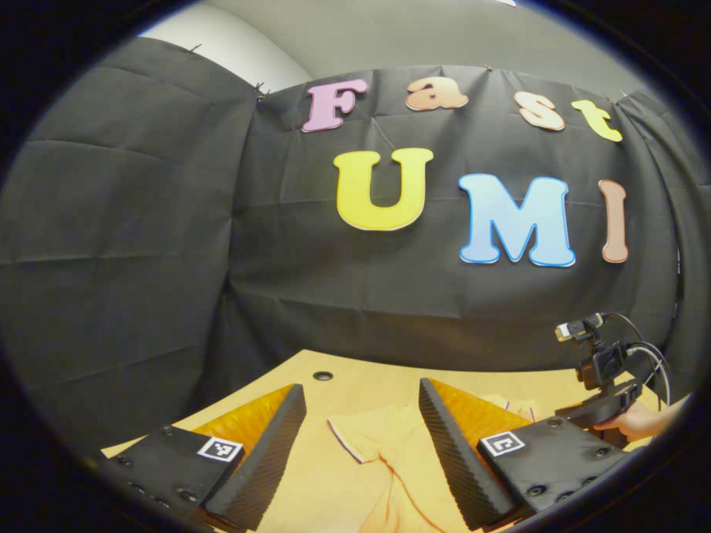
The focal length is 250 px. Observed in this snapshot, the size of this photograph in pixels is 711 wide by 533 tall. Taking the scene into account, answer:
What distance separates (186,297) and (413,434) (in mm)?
919

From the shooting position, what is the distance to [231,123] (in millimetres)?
932

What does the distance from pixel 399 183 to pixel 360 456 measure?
2.791 feet

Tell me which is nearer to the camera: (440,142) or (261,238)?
(440,142)

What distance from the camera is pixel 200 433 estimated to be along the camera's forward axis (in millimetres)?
68

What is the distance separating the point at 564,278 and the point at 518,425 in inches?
29.08

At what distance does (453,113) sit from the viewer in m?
0.70

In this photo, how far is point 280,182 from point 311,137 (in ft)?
0.83

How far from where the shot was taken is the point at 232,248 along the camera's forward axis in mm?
1023

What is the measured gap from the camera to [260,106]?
1.01m

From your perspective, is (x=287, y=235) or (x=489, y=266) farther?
(x=287, y=235)

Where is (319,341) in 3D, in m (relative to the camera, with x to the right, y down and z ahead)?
(-0.131, 0.311, 0.864)

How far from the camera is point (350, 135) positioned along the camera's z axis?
83.6cm

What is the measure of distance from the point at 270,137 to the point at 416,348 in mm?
1179

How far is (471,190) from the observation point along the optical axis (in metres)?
0.67

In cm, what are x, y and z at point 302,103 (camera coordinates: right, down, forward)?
(-25.3, -88.4, 92.7)

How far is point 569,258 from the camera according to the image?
547 millimetres

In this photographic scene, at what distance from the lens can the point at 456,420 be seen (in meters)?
0.09

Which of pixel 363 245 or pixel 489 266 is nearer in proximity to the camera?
pixel 489 266

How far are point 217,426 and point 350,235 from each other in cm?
76.9

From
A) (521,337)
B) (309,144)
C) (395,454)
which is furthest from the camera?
(309,144)

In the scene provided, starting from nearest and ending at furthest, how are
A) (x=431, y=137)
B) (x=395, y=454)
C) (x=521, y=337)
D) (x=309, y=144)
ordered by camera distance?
(x=395, y=454), (x=521, y=337), (x=431, y=137), (x=309, y=144)

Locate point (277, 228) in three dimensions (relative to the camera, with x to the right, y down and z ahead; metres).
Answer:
(-0.309, -0.173, 0.934)
